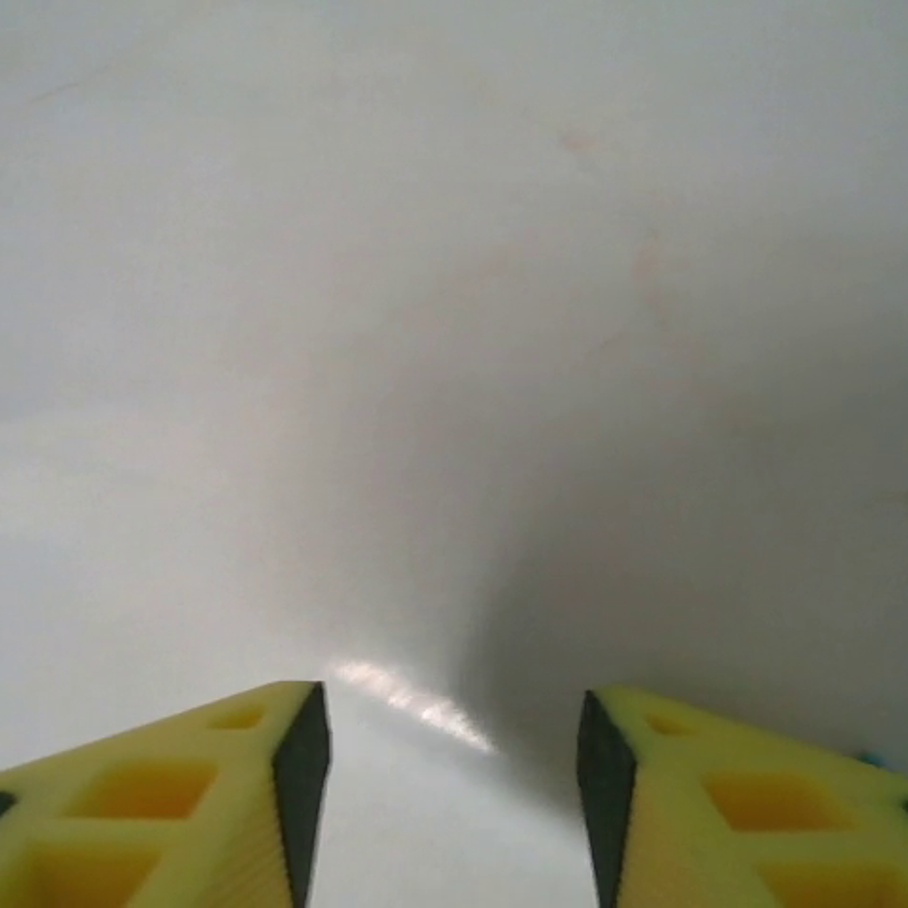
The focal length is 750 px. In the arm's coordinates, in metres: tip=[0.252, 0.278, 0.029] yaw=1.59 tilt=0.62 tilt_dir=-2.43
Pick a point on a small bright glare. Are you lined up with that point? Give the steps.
Small bright glare: at (411, 704)
Going straight down, the gripper lands at: (504, 681)
Offset right in the picture ≈ -0.015 m
Offset up in the picture ≈ -0.006 m
Picture right, in the arm's axes = (cos(yaw), sin(yaw)) = (cos(1.59), sin(1.59)) = (-0.019, 1.000)
Picture up, in the arm's axes = (-sin(yaw), cos(yaw)) = (-1.000, -0.019)
Move = offset right × picture right + offset up × picture up = -0.015 × (-0.019, 1.000) + (-0.006) × (-1.000, -0.019) = (0.006, -0.015) m
New position = tip + move = (0.252, 0.278) + (0.006, -0.015) = (0.258, 0.263) m
Length of the move = √(0.006² + (-0.015)²) = 0.016 m
Lined up (within 0.02 m)? 0.016 < 0.02, so yes
